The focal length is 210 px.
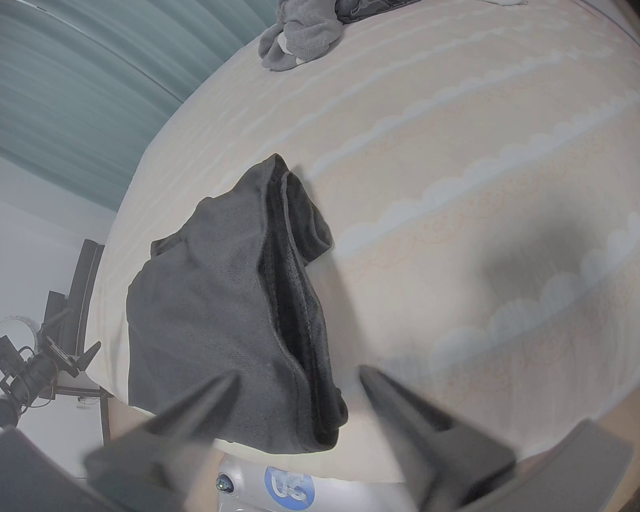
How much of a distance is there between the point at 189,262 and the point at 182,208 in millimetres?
123

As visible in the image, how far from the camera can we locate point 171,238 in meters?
0.26

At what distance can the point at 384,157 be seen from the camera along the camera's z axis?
5.40 inches

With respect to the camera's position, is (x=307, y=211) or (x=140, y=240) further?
(x=140, y=240)

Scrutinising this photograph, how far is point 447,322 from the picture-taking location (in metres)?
0.09

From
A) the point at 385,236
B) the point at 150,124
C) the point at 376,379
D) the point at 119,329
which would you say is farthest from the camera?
the point at 150,124

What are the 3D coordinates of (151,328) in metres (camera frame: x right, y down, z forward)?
(-0.215, 0.093, 0.205)

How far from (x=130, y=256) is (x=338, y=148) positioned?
0.50 meters

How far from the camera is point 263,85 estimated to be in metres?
0.30

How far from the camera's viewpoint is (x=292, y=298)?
0.14m

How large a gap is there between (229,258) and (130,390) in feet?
1.03

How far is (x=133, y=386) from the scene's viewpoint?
0.675 ft

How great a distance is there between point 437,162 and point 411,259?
6.6cm

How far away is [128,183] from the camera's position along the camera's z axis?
1527 millimetres

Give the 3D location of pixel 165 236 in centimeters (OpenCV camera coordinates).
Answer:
(-24.4, -3.4, 27.6)

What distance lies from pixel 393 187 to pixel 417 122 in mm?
61

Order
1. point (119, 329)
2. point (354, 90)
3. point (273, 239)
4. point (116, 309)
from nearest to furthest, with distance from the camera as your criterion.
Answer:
point (273, 239) → point (354, 90) → point (119, 329) → point (116, 309)

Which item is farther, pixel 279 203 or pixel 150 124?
pixel 150 124

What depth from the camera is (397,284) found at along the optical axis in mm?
107

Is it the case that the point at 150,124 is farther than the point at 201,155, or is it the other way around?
the point at 150,124

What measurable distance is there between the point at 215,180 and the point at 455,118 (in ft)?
0.87

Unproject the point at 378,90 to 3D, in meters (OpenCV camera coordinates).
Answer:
(0.058, -0.154, 0.163)

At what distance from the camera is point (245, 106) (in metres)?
0.29
